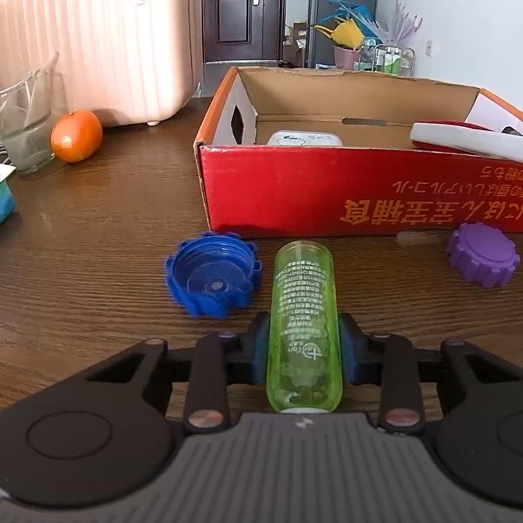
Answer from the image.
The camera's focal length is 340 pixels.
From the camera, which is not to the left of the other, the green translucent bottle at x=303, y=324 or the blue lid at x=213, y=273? the green translucent bottle
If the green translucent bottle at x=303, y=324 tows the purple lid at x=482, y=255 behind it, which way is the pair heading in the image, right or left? left
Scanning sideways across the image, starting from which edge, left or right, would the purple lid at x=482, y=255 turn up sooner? right
